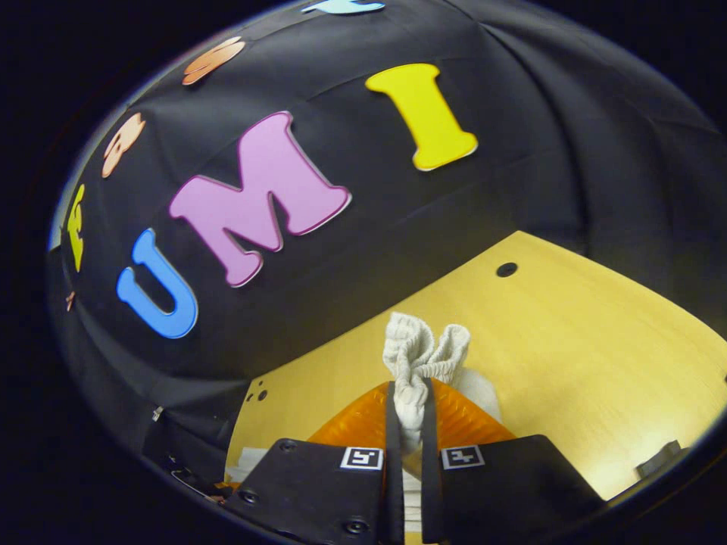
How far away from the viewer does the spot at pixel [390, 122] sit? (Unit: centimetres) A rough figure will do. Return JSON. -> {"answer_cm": 40}
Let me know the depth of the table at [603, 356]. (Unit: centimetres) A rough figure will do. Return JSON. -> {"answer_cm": 18}
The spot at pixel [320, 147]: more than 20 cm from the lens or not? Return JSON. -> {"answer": true}
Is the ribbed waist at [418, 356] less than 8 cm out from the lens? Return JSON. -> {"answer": false}
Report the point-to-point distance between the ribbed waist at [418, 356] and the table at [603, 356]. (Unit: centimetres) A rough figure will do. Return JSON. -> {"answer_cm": 28}
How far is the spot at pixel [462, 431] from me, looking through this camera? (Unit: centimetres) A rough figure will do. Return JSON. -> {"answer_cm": 7}
